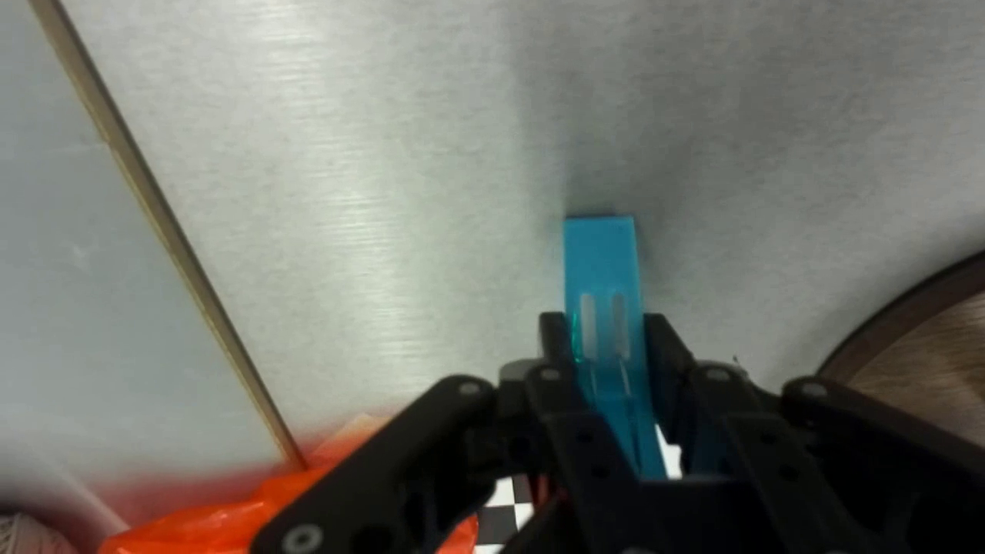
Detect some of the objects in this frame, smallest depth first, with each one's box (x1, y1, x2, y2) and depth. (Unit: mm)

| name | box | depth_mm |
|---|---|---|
| round brown wooden object | [819, 253, 985, 446] | 194 |
| orange plastic bag | [99, 416, 478, 554] | 241 |

